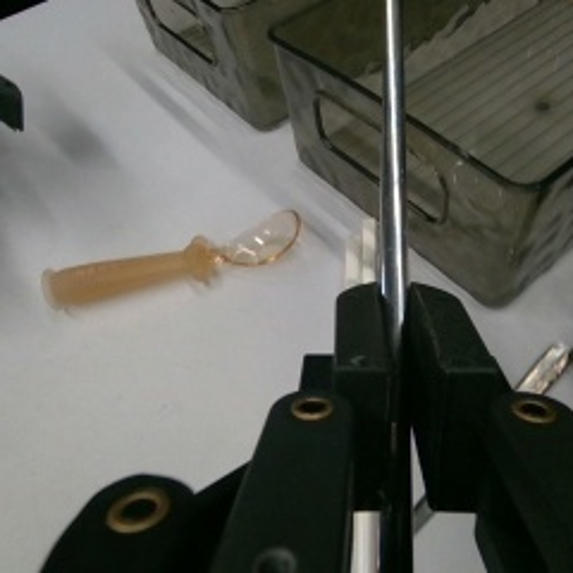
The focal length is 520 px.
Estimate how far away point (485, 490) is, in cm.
7.2
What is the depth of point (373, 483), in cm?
7.6
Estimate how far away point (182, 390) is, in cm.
22.6
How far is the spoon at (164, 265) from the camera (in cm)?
25.2
